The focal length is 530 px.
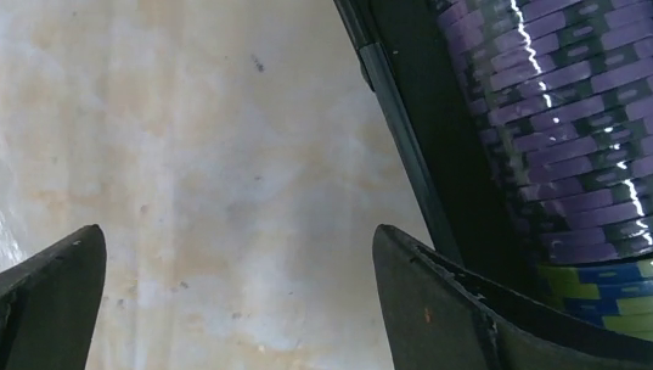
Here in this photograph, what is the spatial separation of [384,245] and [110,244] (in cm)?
10.8

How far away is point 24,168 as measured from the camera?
7.64 inches

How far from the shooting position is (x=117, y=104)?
0.611 feet

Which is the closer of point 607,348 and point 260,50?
point 607,348

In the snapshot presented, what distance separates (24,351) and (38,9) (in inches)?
5.86

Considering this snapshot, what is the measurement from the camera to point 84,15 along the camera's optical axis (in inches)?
7.25

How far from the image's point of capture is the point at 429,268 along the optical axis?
0.384 feet

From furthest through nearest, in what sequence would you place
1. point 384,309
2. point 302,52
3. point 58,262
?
point 302,52 > point 384,309 > point 58,262

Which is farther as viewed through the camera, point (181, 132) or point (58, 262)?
point (181, 132)

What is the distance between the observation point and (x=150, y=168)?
187 mm

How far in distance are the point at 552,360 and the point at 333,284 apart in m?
0.117

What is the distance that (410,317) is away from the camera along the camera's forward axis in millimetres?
125

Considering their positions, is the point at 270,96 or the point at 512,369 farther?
the point at 270,96

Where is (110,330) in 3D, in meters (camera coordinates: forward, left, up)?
(0.197, 0.084, -0.057)

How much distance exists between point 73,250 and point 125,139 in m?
0.080

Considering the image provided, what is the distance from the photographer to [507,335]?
8.3 centimetres

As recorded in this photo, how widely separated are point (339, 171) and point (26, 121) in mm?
124

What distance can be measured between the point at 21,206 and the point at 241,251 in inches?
3.67

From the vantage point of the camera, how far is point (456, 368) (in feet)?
0.322

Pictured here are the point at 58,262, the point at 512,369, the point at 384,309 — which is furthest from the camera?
the point at 384,309

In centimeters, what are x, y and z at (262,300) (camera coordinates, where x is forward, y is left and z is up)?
(18.7, 2.3, -4.1)

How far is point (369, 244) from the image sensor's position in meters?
0.180

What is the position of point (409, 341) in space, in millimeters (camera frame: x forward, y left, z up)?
(124, -18, -35)
